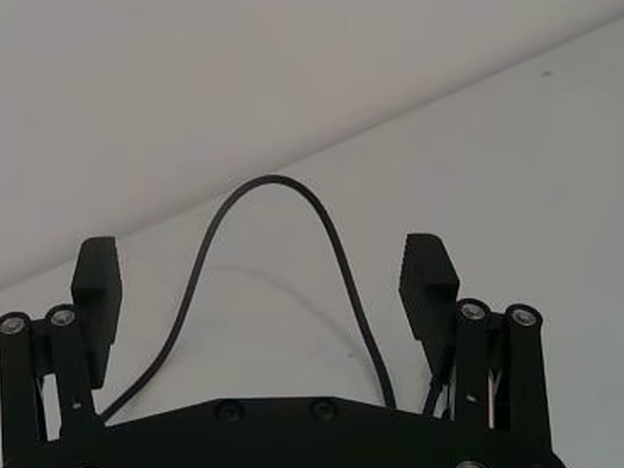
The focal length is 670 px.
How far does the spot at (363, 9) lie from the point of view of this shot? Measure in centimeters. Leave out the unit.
48.9

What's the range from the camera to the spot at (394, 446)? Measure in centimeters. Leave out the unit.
11.5

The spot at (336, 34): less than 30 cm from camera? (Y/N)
N.

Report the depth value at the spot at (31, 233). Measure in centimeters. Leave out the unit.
40.5

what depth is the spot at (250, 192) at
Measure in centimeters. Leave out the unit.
46.7

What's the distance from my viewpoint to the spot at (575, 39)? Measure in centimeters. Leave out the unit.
61.9

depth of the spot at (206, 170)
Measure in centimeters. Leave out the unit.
46.1

